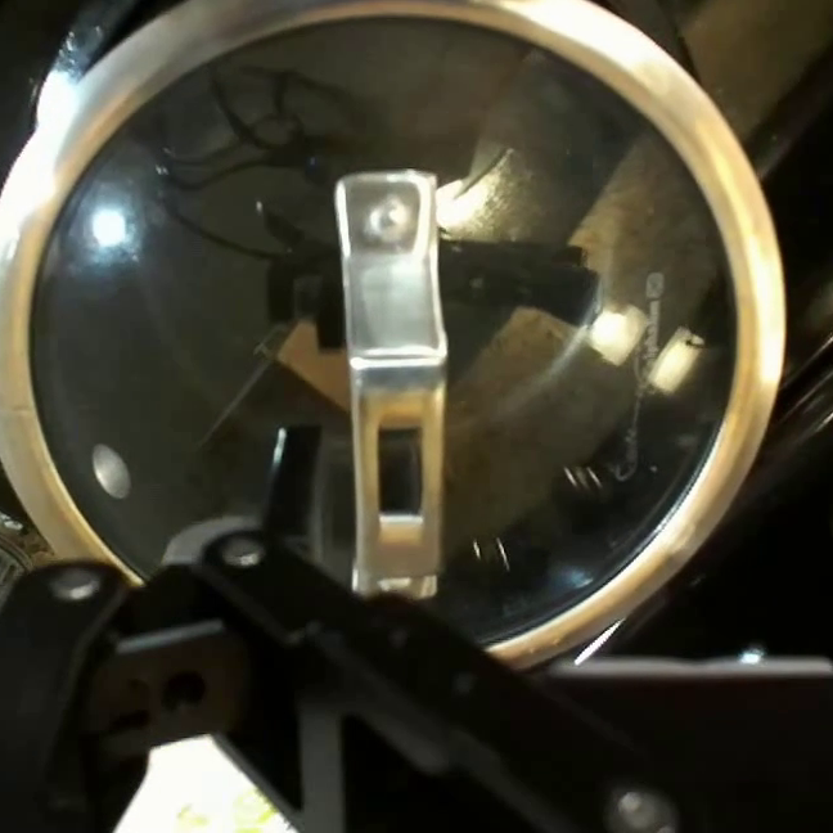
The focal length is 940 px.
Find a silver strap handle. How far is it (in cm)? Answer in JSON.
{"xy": [382, 198], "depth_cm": 18.9}
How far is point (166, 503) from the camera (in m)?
0.24
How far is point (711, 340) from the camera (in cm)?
22.9
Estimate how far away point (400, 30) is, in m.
0.19
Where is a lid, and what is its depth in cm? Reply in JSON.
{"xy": [382, 63], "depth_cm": 19.2}
